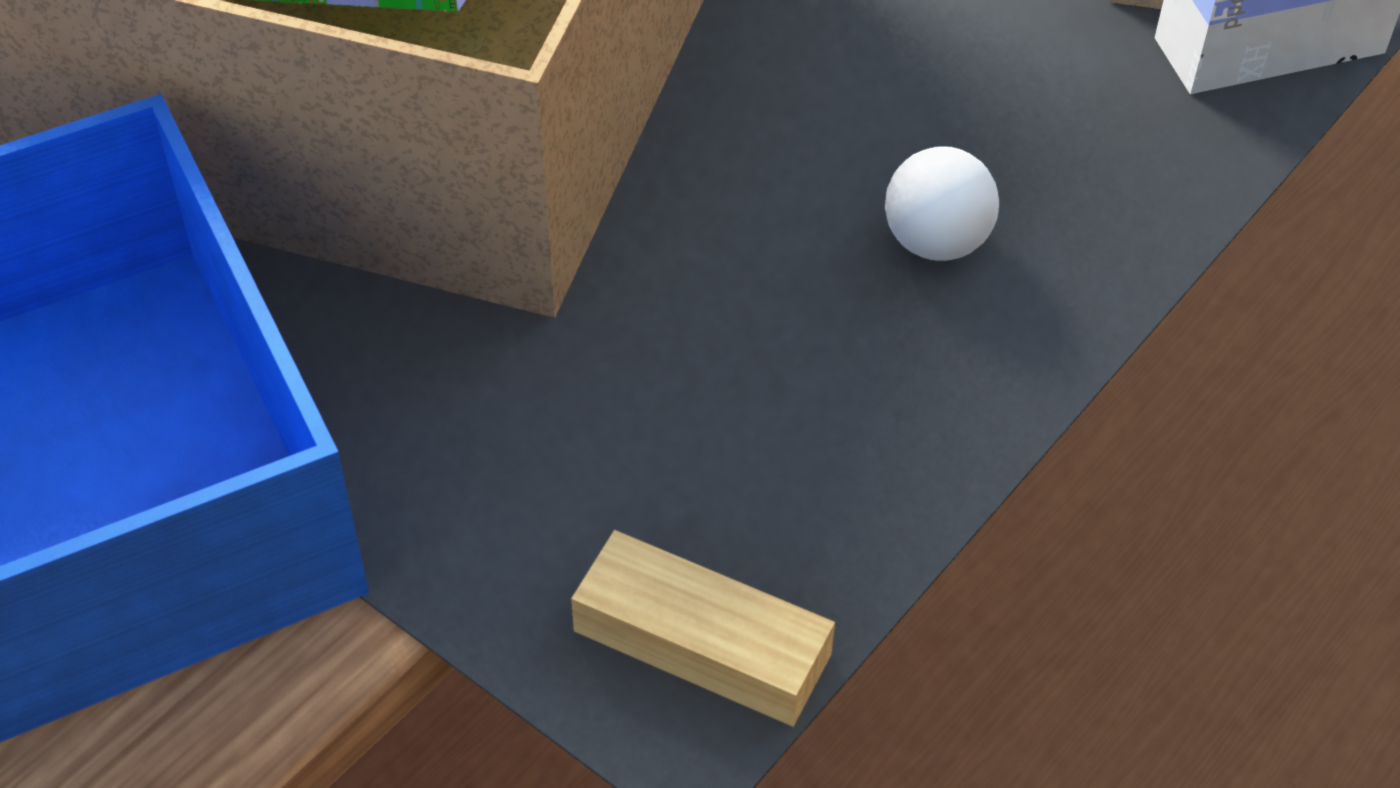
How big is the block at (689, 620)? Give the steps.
Actual span ≈ 8.3 cm
Edges: (586, 575), (818, 676)
Apparent span = √((818 - 586)² + (676 - 575)²) = 253 px
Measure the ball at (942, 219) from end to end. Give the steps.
Actual span ≈ 4.2 cm
Edges: (942, 147), (942, 260)
Apparent span = 260 - 147 = 113 px
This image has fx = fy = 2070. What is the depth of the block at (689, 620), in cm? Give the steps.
Distance = focal length × actual span / apparent span = 2070 × 8.3 / 253 = 67.9 cm
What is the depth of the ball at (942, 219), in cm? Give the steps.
Distance = focal length × actual span / apparent span = 2070 × 4.2 / 113 = 76.9 cm
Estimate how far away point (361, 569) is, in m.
0.687
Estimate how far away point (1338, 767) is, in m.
1.366
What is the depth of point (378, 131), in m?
0.723
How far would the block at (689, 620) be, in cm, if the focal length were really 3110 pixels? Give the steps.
Distance = focal length × actual span / apparent span = 3110 × 8.3 / 253 = 102.0 cm
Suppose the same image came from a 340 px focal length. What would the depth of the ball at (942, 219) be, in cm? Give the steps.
Distance = focal length × actual span / apparent span = 340 × 4.2 / 113 = 12.6 cm
